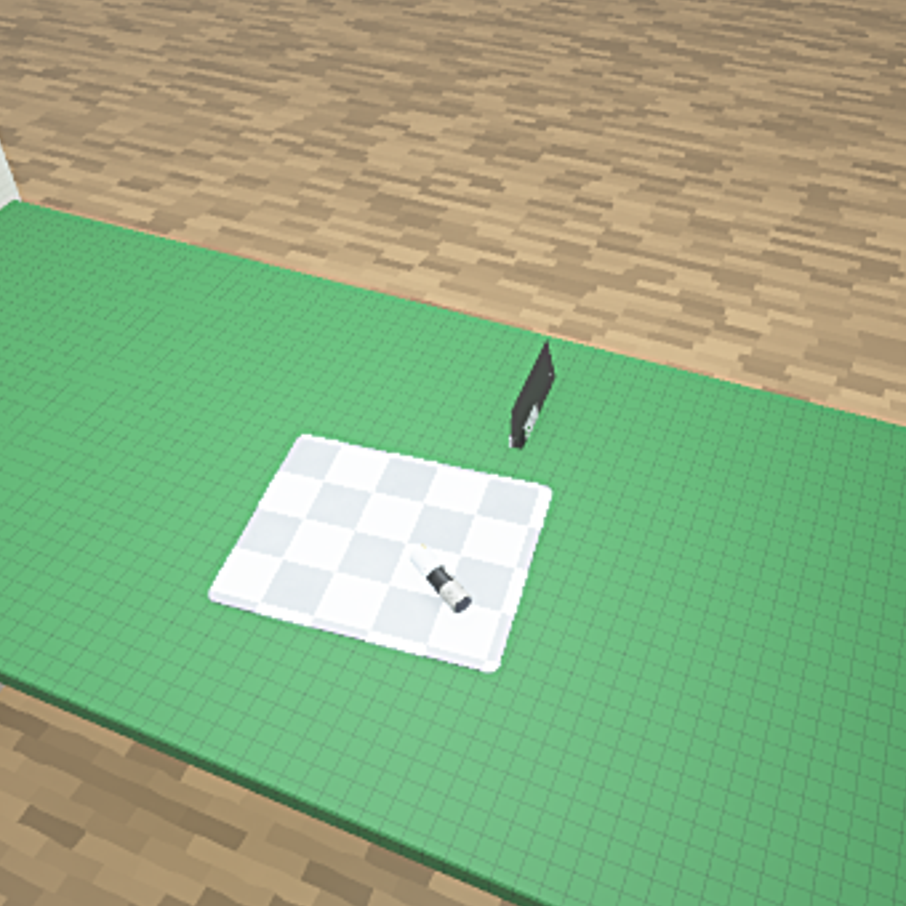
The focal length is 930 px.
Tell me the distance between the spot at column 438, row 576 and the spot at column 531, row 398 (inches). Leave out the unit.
9.8
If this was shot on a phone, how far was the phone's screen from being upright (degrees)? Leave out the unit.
44
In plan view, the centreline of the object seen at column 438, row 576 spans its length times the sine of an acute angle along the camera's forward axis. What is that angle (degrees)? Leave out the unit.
55
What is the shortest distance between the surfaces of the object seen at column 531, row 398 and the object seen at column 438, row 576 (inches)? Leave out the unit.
6.5
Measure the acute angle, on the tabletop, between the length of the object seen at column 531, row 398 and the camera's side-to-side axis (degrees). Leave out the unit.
70
